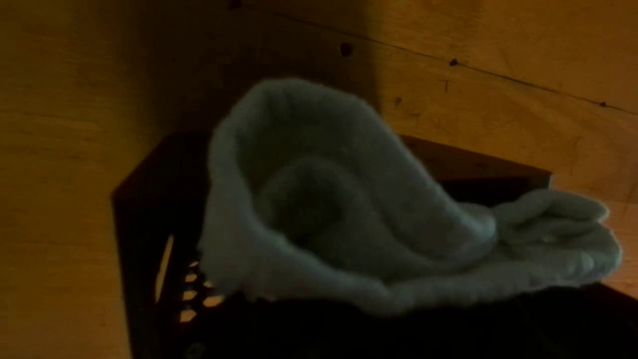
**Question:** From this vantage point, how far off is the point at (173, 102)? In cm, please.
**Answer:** 20.9 cm

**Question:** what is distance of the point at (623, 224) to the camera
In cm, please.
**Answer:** 33.7 cm

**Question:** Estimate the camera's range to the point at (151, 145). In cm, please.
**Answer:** 21.2 cm

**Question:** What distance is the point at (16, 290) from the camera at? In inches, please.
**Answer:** 8.2 in

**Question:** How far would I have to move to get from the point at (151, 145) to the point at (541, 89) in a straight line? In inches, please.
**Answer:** 10.8 in

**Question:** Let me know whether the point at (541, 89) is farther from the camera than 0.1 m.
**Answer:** yes

